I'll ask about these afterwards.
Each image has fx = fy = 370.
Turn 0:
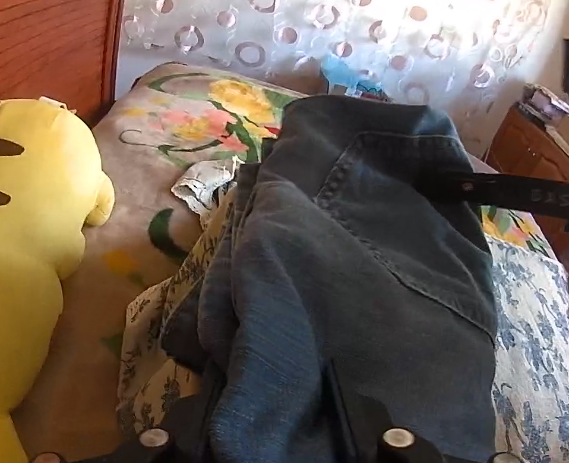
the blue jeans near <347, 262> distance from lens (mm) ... 138
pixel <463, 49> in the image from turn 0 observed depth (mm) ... 1720
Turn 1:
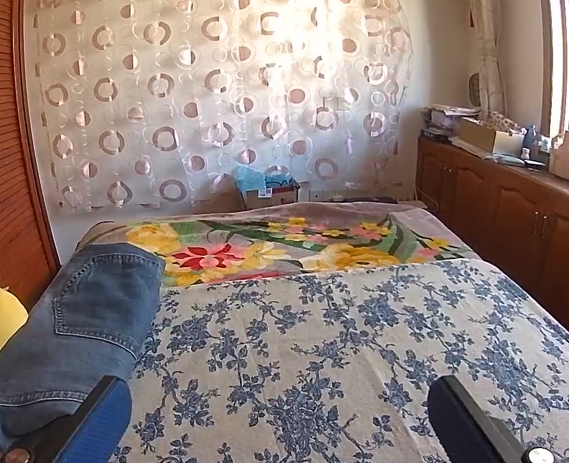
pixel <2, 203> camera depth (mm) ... 864
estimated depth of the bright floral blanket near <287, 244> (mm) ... 1292
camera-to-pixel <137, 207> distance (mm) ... 2141
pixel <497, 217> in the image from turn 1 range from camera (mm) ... 1655
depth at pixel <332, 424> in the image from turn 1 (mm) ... 278
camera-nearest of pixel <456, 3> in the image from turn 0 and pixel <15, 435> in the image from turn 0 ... pixel <15, 435> in the image from turn 0
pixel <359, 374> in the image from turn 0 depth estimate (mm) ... 111
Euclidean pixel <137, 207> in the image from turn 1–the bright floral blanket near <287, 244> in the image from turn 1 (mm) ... 1265
